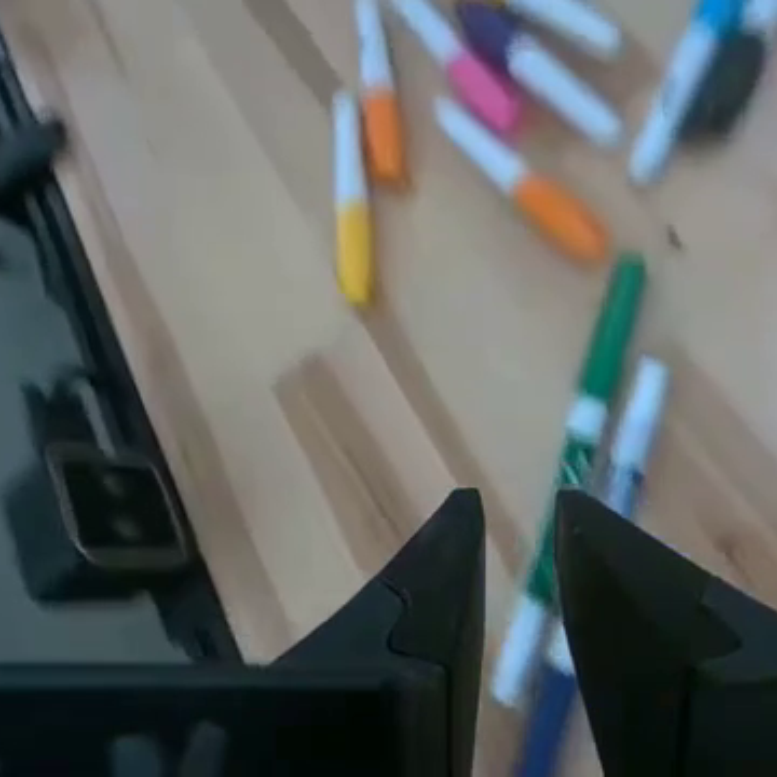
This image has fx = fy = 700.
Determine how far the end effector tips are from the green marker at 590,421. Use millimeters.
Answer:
~99 mm
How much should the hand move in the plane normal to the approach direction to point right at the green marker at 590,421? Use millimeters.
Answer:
right: 29 mm, down: 24 mm
